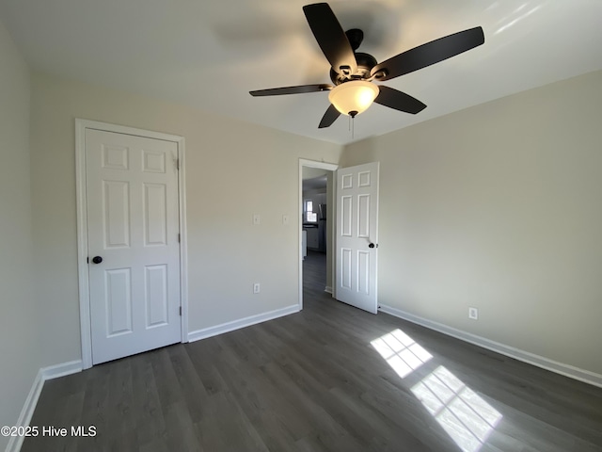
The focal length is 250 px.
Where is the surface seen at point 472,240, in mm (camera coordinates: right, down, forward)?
(1769, 150, 2555)

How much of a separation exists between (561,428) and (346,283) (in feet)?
7.83

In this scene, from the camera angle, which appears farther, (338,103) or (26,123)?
(26,123)

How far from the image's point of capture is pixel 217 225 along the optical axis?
272cm

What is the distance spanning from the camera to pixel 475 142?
2502mm

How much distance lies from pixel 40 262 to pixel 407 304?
3.64m

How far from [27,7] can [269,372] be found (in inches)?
110

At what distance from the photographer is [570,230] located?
2.02 m

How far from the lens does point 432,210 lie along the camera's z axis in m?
2.87

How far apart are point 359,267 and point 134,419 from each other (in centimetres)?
276

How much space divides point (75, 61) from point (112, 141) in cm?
59

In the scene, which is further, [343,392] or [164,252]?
[164,252]

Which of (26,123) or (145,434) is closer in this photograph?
(145,434)

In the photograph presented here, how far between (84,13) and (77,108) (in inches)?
36.8

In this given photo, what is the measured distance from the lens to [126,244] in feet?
7.39

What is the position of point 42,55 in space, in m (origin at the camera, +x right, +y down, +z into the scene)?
(-1.78, -1.18, 1.71)

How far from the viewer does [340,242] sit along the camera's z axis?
3760mm

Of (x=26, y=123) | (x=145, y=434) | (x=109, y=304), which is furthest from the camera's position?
(x=109, y=304)

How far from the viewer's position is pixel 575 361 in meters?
2.01

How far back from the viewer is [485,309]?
2.47 meters

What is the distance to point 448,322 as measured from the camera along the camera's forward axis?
2.74 m

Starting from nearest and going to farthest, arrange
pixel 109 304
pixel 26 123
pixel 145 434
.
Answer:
pixel 145 434, pixel 26 123, pixel 109 304

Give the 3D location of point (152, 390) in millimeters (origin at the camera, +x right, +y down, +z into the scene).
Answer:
(-1115, 1235, 1866)
